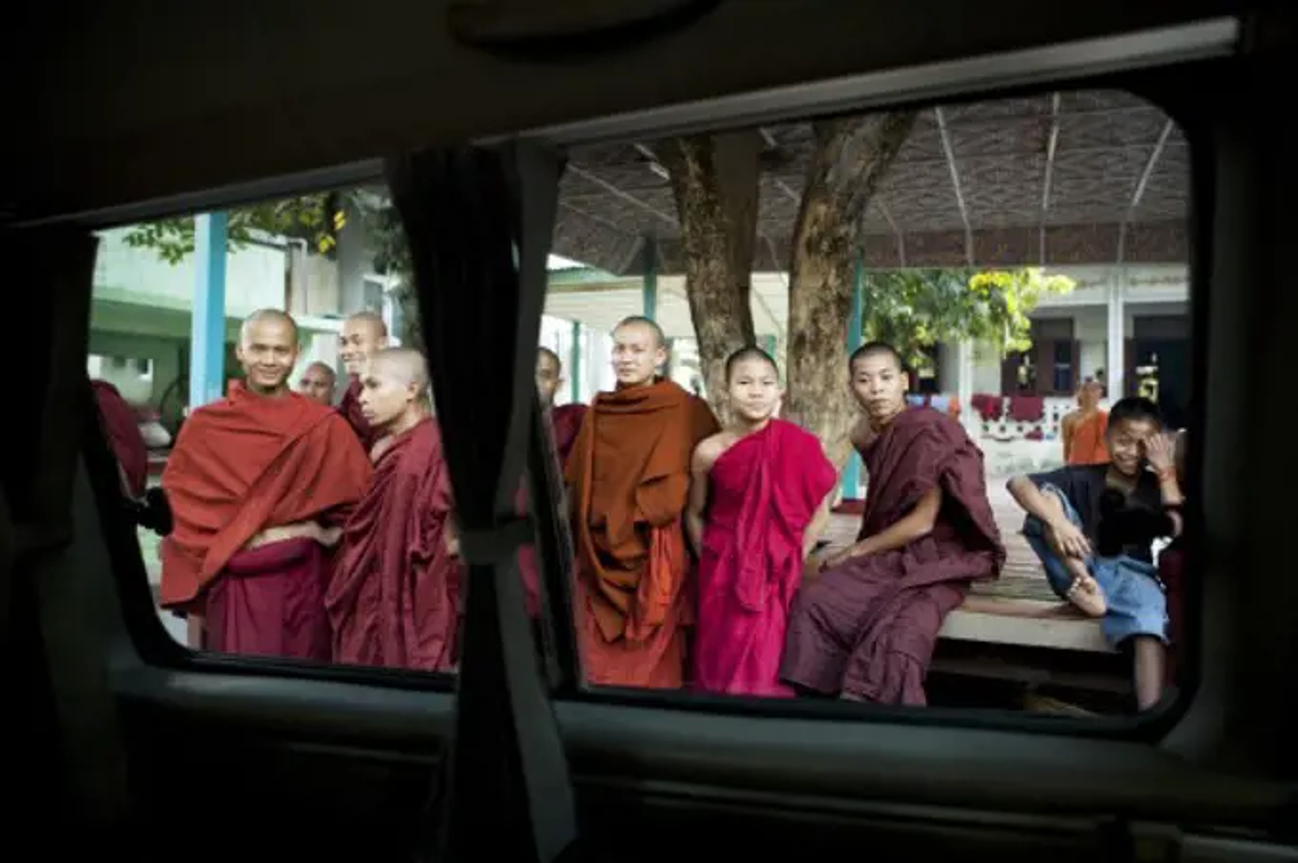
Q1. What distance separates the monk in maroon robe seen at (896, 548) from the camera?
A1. 4.94 m

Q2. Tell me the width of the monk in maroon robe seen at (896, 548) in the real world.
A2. 0.60 m

